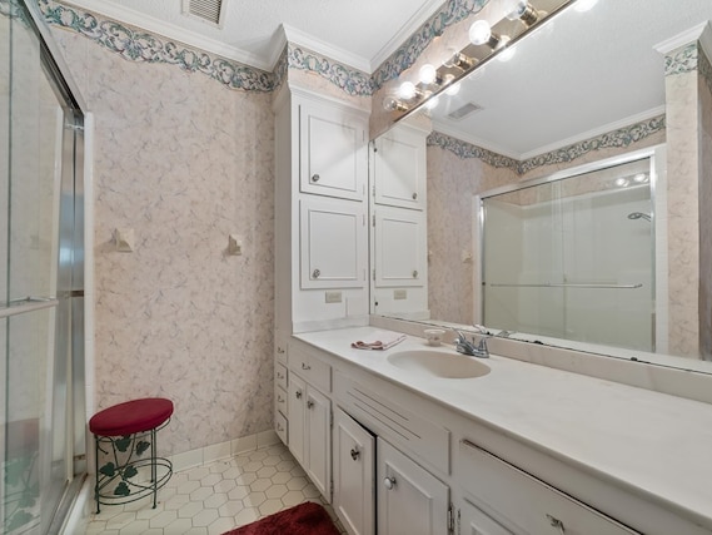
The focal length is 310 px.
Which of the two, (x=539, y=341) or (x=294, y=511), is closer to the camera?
(x=539, y=341)

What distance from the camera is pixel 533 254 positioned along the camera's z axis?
46.0 inches

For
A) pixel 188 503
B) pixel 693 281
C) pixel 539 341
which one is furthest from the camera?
pixel 188 503

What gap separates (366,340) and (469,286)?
57 centimetres

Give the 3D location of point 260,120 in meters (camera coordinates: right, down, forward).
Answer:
(-0.61, -0.95, 2.07)

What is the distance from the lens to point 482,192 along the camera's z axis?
1.37 meters

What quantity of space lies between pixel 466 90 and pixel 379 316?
1.28 meters

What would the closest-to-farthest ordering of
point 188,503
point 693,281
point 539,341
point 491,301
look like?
point 693,281
point 539,341
point 491,301
point 188,503

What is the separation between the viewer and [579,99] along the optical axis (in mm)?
1022

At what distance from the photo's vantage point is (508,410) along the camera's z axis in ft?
2.36

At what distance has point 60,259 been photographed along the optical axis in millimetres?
1468

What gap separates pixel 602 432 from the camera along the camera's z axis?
0.60 m

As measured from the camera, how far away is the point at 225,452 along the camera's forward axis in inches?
76.0

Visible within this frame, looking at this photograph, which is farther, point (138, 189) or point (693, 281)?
point (138, 189)

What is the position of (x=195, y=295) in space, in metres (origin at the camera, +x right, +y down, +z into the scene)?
(-0.92, 0.16, 1.88)

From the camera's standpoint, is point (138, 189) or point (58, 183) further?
point (138, 189)

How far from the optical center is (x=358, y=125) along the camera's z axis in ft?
6.66

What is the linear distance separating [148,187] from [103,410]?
116 centimetres

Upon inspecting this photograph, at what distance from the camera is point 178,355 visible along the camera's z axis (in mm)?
1830

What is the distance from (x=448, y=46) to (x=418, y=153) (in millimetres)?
505

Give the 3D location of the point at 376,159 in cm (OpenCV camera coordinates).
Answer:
(13, -69, 201)

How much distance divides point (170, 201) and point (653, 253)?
2.13 meters

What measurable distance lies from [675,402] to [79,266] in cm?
232
